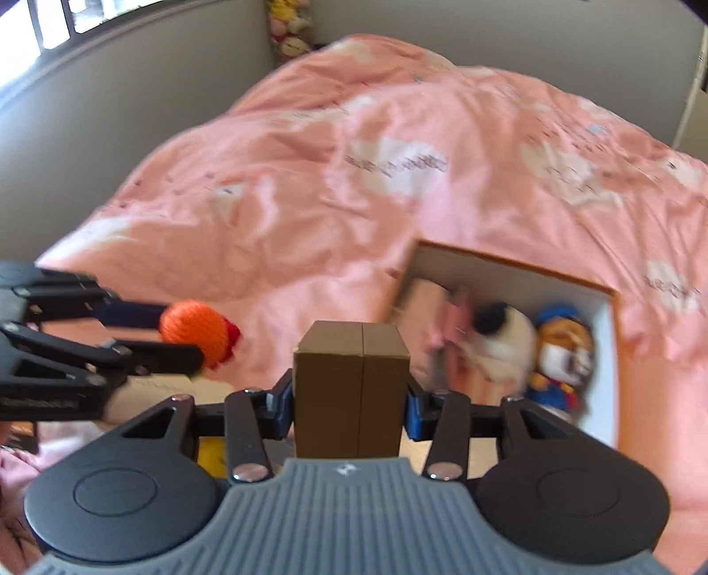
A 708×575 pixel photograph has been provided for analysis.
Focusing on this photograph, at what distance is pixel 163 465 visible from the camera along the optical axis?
0.171ft

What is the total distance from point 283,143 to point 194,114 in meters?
1.369

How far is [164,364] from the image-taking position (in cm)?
13.6

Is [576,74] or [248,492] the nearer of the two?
[248,492]

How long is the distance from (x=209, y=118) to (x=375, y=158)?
153.9 cm

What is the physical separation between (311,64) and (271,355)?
0.768 metres

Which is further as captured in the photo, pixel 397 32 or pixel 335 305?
pixel 397 32

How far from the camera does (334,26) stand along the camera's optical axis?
62.24 inches

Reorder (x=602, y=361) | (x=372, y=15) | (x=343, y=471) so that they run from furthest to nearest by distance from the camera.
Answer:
(x=372, y=15) → (x=602, y=361) → (x=343, y=471)

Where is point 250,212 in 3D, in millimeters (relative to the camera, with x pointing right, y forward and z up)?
(-140, 453, 123)

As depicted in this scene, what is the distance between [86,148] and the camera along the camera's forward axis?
3.218 ft

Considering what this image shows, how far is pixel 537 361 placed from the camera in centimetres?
27.5

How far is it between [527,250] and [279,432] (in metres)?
0.402

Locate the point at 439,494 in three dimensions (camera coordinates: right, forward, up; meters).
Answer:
(0.016, 0.049, -0.034)

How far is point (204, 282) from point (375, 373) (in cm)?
34.6

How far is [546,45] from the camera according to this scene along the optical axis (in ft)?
3.759

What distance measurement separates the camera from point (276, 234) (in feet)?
1.408

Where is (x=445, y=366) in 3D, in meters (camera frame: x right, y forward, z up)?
(0.084, 0.275, -0.058)

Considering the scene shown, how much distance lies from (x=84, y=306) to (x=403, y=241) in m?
0.398

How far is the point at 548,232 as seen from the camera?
1.361 ft

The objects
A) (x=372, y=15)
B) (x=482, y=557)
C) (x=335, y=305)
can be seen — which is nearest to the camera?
(x=482, y=557)

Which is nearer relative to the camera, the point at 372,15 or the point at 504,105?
the point at 504,105

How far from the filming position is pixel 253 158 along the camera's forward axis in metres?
0.512
